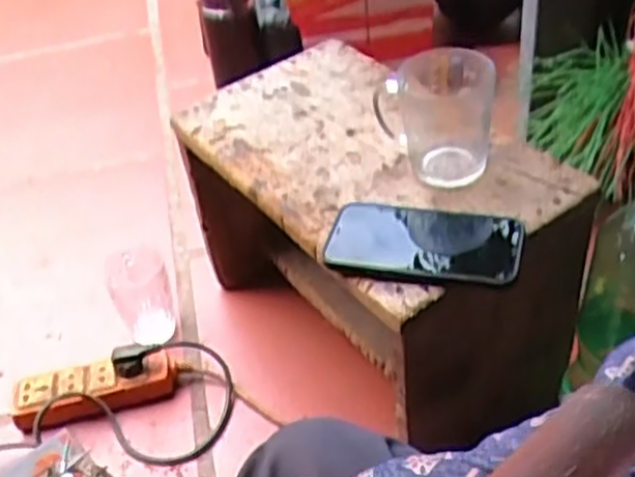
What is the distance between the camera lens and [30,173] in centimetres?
117.5

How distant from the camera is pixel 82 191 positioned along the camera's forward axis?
1.180 metres

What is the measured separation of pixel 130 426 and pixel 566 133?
1.982 ft

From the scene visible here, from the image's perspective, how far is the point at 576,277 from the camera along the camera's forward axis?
734 mm

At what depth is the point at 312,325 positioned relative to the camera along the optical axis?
37.04 inches

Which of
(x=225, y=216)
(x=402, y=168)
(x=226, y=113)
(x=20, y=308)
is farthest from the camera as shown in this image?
(x=20, y=308)

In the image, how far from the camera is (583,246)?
712 mm

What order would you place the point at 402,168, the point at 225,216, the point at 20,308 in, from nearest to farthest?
the point at 402,168 → the point at 225,216 → the point at 20,308

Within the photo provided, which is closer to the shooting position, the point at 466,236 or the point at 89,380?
the point at 466,236

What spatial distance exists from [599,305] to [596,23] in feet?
1.159

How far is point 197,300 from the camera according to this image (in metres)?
1.009

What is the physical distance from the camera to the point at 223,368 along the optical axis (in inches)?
36.05

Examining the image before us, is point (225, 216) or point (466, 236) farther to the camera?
point (225, 216)

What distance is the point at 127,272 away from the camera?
94.3 cm

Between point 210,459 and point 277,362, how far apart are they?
0.152m

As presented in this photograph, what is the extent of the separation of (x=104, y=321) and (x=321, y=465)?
519 mm

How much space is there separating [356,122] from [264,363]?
350mm

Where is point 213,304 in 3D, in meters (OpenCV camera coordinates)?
(-0.135, 0.085, 1.001)

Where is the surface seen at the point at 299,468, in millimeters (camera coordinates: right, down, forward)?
(-13, 168, 566)

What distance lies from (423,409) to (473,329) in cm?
10.2

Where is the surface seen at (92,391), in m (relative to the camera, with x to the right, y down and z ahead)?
(-0.259, 0.176, 0.886)

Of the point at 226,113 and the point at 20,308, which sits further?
the point at 20,308

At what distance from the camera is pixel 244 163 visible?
0.759 metres
